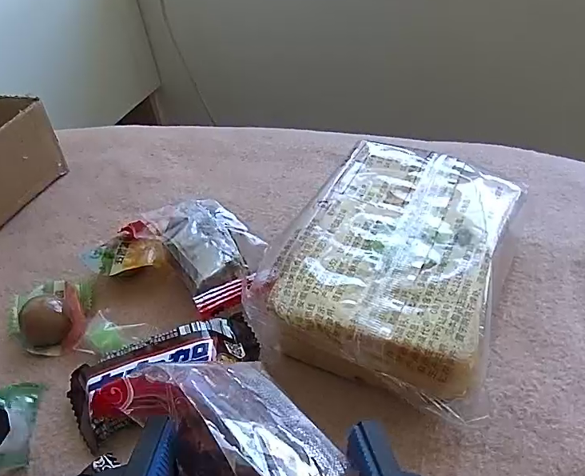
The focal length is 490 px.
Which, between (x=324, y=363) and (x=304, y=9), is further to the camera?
(x=304, y=9)

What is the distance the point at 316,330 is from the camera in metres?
0.169

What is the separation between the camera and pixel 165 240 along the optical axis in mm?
220

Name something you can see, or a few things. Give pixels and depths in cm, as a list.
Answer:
- dark cake [256, 466]: 8.9 cm
- green candy [20, 429]: 14.7 cm

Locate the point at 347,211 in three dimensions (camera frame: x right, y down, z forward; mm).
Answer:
(22, -11, 198)

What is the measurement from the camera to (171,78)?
0.806 metres

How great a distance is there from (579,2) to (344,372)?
1.988ft

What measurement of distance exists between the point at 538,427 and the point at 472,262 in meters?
0.065

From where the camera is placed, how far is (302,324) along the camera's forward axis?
0.171 meters

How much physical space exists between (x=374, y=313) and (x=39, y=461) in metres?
0.143

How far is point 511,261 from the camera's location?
217mm

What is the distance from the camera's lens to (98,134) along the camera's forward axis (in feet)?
1.279

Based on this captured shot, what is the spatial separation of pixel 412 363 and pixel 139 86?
753mm

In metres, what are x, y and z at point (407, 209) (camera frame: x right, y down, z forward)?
(0.046, -0.012, 0.194)

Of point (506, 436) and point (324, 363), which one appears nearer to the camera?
point (506, 436)

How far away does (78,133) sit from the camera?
1.313ft

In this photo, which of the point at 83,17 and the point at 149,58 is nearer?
the point at 83,17

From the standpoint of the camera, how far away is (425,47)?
2.057ft
